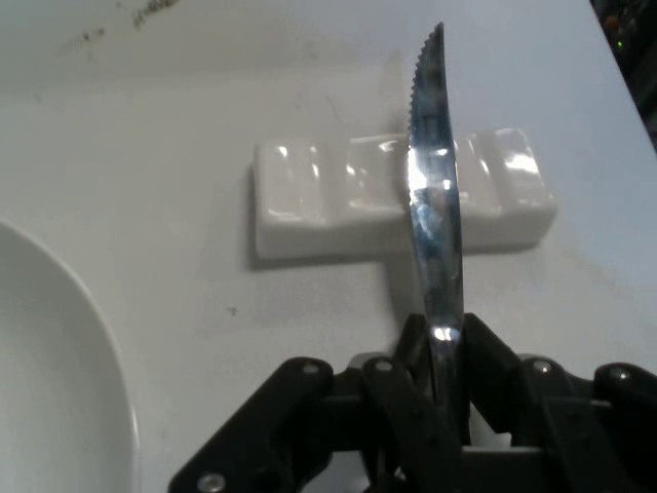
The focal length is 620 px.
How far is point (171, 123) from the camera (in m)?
0.241
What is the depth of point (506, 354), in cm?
15.2
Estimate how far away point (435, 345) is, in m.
0.174
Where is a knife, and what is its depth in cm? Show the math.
Position in the image: (433, 195)
Opposite edges: (412, 231), (460, 227)
Span in the image = √((460 - 412)² + (231 - 227)²) = 48 px
Actual span ≈ 1.5 cm
Depth = focal length · actual span / span in the image = 620 · 1.5 / 48 = 19.4 cm
